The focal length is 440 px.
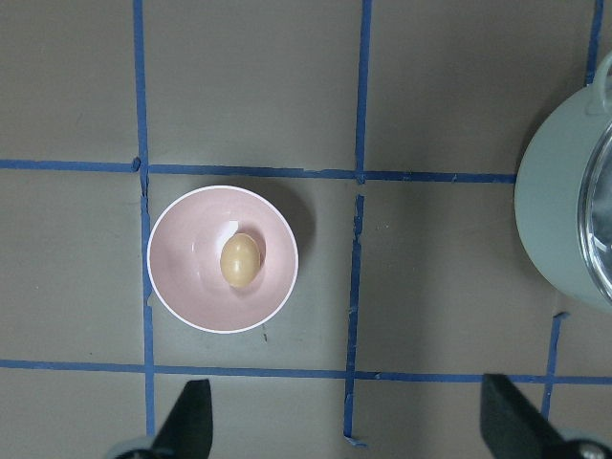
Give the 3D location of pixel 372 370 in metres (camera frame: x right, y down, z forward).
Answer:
(0.074, 0.170, 0.530)

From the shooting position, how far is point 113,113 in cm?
48.2

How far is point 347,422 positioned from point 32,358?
388 mm

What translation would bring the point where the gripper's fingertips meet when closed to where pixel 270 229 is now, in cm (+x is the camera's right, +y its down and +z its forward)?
(-5.6, -5.8, 33.0)

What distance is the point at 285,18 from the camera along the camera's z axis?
18.33 inches

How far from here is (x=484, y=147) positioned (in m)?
0.49

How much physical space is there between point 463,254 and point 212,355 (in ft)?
1.04

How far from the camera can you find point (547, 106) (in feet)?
1.57

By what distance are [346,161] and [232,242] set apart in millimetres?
153

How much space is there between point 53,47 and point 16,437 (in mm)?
468

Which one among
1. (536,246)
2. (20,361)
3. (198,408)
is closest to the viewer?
(198,408)

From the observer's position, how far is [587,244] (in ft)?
1.22

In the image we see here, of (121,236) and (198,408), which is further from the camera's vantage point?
(121,236)

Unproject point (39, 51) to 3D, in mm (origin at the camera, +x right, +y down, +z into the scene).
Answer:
(-290, -190, 472)

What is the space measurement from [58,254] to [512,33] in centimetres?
55.7

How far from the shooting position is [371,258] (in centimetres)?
50.8

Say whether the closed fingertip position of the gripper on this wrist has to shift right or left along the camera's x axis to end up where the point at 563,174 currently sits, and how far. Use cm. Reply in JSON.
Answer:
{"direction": "right", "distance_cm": 21.3}

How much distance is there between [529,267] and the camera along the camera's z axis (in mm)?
508

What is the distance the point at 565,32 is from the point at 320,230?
33.5 cm

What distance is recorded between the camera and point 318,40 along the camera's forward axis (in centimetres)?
46.9

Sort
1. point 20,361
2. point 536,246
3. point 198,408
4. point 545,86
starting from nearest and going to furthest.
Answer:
point 198,408
point 536,246
point 545,86
point 20,361

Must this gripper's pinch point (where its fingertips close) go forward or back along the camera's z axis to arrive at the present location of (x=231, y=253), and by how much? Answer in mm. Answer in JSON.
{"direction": "forward", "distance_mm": 310}

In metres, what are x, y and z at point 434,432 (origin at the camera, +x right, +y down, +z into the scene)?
(0.153, 0.251, 0.543)

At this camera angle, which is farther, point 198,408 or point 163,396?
point 163,396

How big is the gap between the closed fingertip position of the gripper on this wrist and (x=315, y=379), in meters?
0.39

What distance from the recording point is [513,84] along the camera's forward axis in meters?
0.47

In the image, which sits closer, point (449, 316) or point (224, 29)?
point (224, 29)
